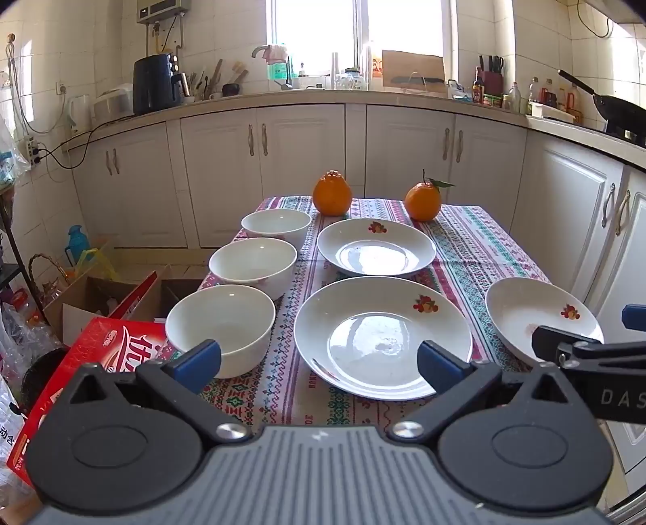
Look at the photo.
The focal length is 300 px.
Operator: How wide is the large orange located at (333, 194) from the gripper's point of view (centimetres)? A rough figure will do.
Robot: Best guess: 8 cm.
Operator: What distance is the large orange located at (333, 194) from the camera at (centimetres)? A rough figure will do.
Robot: The depth is 58 cm.
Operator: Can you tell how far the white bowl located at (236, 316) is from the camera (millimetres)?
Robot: That's 315 mm.
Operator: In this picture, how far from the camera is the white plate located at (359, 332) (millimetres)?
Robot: It's about 321 mm away.
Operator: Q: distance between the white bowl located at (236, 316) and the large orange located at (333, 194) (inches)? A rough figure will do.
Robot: Around 14 in, point to point.
